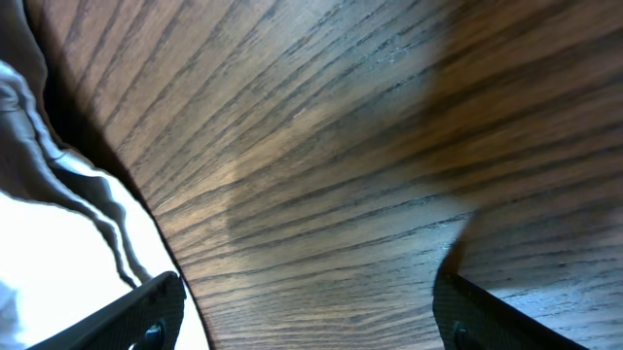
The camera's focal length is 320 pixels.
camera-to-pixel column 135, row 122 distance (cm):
11
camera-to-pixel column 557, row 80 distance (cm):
6
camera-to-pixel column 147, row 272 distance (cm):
15
